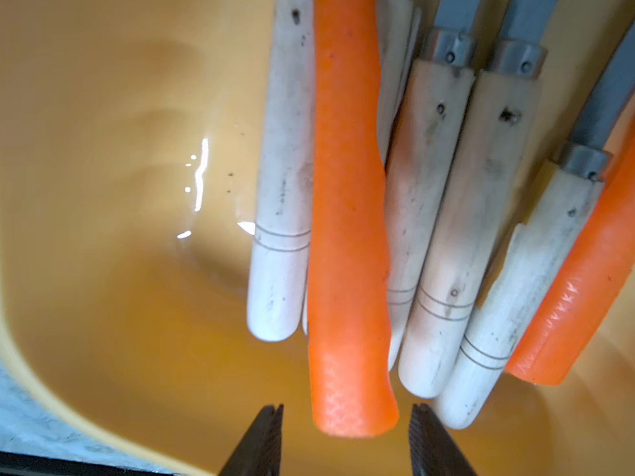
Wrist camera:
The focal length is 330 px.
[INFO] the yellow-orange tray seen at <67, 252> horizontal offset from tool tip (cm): left 8
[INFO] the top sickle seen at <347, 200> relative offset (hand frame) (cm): right 0 / up 5 / forward 3
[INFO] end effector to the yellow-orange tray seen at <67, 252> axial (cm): 2
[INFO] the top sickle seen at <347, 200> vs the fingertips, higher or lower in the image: higher
